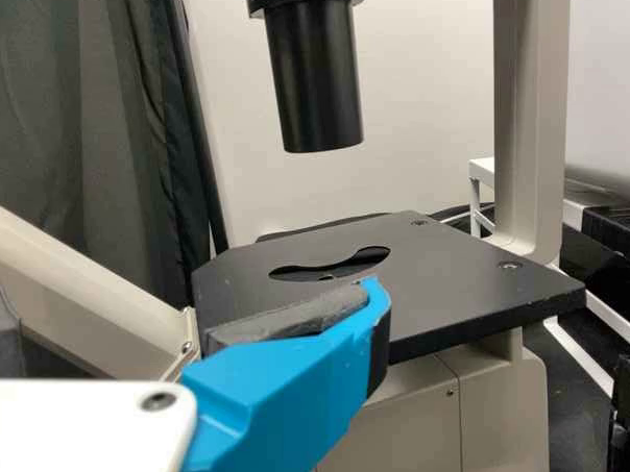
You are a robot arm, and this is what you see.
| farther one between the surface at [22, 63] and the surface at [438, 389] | the surface at [22, 63] |
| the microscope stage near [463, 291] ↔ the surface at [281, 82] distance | 0.140 m |
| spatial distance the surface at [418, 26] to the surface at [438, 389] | 0.808 m |
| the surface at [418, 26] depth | 0.895 m |
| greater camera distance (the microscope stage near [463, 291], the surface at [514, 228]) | the surface at [514, 228] |
